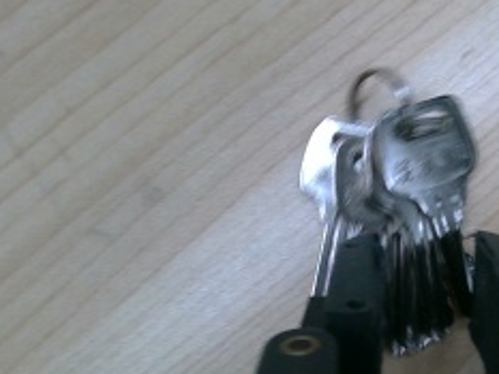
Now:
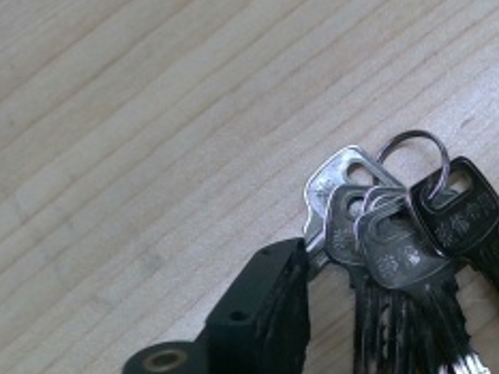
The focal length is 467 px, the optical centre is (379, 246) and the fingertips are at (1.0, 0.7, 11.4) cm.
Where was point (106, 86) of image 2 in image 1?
[100, 16]
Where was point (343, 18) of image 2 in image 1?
out of view
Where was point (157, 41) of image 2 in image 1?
out of view
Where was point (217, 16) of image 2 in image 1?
out of view
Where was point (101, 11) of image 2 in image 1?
out of view
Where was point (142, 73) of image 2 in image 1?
[137, 4]
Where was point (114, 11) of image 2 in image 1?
out of view
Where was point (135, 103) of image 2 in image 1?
[132, 34]
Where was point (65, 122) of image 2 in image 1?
[58, 53]
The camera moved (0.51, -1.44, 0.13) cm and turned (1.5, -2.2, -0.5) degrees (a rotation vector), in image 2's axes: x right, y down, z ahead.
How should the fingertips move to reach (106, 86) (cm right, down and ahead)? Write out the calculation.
Same point in image 1: (100, 16)
Lens distortion: small
Without the rotation = (100, 16) rotated by (-1.5, 2.2, 0.5) degrees = (129, 33)
Shift in y = 33 - 86 = -53 px
Pixels from centre = 33 - 246 = -213 px
Depth = (focal length · move down - pixels from centre · move ahead) / shift = (467 · (-1.44) - (-213) · 0.13) / (-53) = (-672.48 - (-27.69)) / (-53) = -644.79 / (-53) = 12.2 cm
Right of the camera = (x - centre x) · depth / focal length = (106 - 379) · 12.2 / 467 = -7.1 cm
Down from the camera = (y - centre y) · depth / focal length = (86 - 246) · 12.2 / 467 = -4.2 cm
Offset = (right, down, depth) - fingertips = (-7.1, -4.2, 12.2) - (1.0, 0.7, 11.4) = (-8.1, -4.9, 0.8) cm
If I closed now, would that point be between the fingertips? no
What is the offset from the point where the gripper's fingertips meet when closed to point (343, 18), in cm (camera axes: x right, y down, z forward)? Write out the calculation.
Same point in image 1: out of view, so can't triangulate
Estimated depth ≈ 11.9 cm
Right of the camera = (x - centre x) · depth / focal length = (343 - 379) · 11.9 / 467 = -0.9 cm
Down from the camera = (y - centre y) · depth / focal length = (18 - 246) · 11.9 / 467 = -5.8 cm
Offset = (right, down, depth) - fingertips = (-0.9, -5.8, 11.9) - (1.0, 0.7, 11.4) = (-1.9, -6.5, 0.5) cm
If I closed now, would that point be between the fingertips? no
